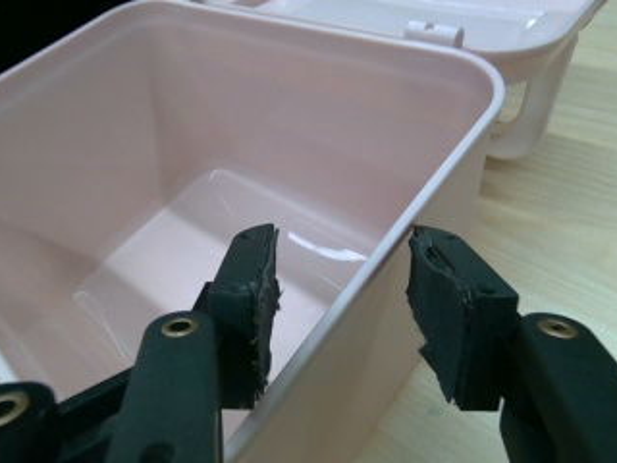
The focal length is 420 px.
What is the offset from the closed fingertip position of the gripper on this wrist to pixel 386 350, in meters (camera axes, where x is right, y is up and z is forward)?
(0.016, -0.032, 0.022)

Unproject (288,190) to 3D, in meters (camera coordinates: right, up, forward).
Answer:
(-0.014, 0.028, 0.281)

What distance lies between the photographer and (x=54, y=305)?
0.853 ft

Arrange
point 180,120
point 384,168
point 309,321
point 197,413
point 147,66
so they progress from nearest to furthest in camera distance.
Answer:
point 197,413 < point 384,168 < point 309,321 < point 147,66 < point 180,120

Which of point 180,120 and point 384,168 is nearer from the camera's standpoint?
point 384,168

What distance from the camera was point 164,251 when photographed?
0.904ft

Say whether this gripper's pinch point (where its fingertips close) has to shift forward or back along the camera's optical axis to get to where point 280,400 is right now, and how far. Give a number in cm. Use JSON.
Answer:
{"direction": "back", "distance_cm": 3.8}

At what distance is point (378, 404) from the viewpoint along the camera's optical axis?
0.17 m

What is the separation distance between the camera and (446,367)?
79 millimetres

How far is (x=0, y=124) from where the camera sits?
0.678 ft

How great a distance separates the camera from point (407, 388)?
198 mm

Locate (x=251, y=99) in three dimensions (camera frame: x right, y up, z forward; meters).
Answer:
(-0.032, 0.074, 0.235)

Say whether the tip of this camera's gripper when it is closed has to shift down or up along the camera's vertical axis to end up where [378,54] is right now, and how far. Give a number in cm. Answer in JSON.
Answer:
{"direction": "up", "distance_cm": 7.3}

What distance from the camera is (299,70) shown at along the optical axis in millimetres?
194

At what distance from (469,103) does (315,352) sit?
0.11 metres

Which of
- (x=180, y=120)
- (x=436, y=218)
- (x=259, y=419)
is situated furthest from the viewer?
(x=180, y=120)

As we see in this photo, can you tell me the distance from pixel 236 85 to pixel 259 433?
0.667 ft

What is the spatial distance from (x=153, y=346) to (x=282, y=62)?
16.6cm

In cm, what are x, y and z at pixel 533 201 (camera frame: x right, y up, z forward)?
(13.4, 1.8, 24.9)

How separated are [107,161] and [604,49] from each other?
1.227 ft

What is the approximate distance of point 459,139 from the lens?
0.16 metres

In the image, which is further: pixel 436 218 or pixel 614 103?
pixel 614 103

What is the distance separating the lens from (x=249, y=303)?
0.233ft

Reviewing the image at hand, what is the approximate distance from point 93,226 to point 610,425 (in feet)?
0.91

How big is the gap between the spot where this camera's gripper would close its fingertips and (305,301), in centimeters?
12.8

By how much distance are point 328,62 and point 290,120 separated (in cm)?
5.2

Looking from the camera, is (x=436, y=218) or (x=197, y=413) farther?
(x=436, y=218)
